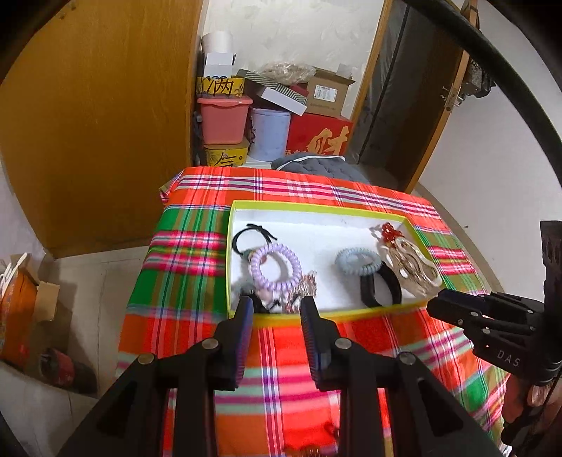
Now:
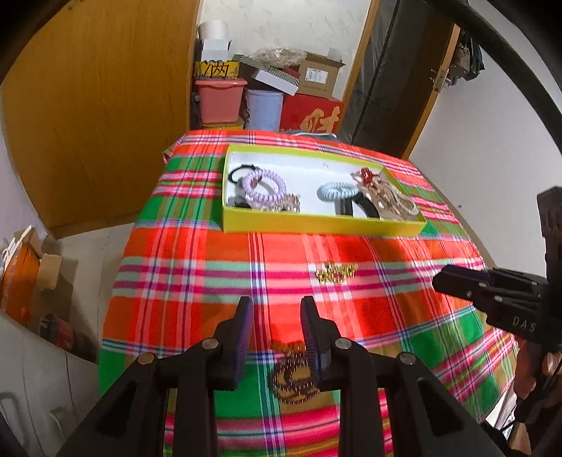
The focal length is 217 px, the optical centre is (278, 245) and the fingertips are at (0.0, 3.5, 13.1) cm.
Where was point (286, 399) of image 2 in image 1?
out of view
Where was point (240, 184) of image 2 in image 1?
[247, 259]
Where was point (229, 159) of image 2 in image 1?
[233, 217]
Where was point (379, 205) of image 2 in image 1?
[401, 273]
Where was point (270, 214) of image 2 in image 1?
[284, 318]
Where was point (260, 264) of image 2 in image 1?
[272, 369]
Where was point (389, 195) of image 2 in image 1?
[412, 263]
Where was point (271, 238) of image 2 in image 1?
[284, 333]
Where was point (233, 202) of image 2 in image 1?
[240, 290]
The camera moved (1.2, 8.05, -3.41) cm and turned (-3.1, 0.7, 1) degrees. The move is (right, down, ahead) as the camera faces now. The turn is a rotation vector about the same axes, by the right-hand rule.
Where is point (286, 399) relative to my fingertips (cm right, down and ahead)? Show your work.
In image 1: out of view, so can't triangulate
Depth ≈ 13.3 cm
Right of the camera ≈ 0.6 cm
Down from the camera ≈ 11.6 cm
From the fingertips = (right, down, depth) - fingertips = (0.6, 11.6, 13.3) - (0.0, 3.5, 13.1) = (0.6, 8.1, 0.2) cm
Would closing now pinch that exact spot? no
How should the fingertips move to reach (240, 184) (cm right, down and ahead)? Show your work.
In image 1: (247, 259)
Lens distortion: small
With the camera's turn undone = (247, 259) rotated by (3.1, -0.7, -1) degrees = (245, 248)
Shift in y = 248 - 184 = 64 px
Pixels from centre = 248 - 245 = 3 px
Depth = (focal length * move down - pixels from centre * move ahead) / shift = (217 * 8.05 - 3 * (-3.41)) / 64 = (1746.85 - (-10.23)) / 64 = 1757.08 / 64 = 27.5 cm
Right of the camera ≈ -5.1 cm
Down from the camera ≈ -8.0 cm
From the fingertips = (right, down, depth) - fingertips = (-5.1, -8.0, 27.5) - (0.0, 3.5, 13.1) = (-5.1, -11.5, 14.4) cm
Would closing now pinch that exact spot? no
